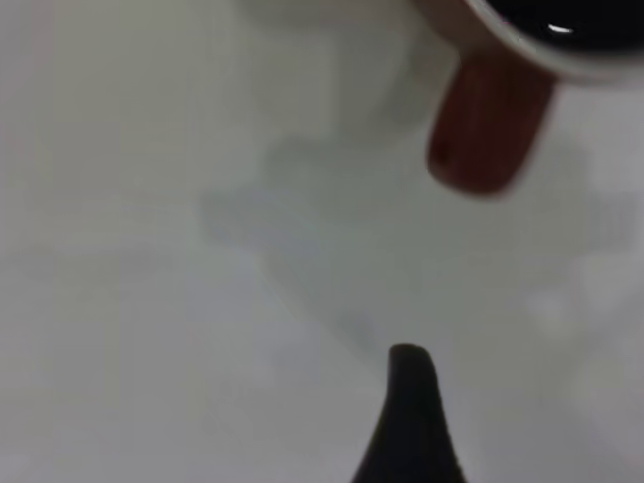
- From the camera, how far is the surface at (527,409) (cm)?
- 27.8 centimetres
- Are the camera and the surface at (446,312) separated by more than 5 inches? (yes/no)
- yes
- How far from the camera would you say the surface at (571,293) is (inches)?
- 10.1 inches
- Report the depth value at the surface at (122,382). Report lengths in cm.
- 29.7 centimetres
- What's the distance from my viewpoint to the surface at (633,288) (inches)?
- 9.9 inches
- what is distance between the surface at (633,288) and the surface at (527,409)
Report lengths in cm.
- 6.9 centimetres
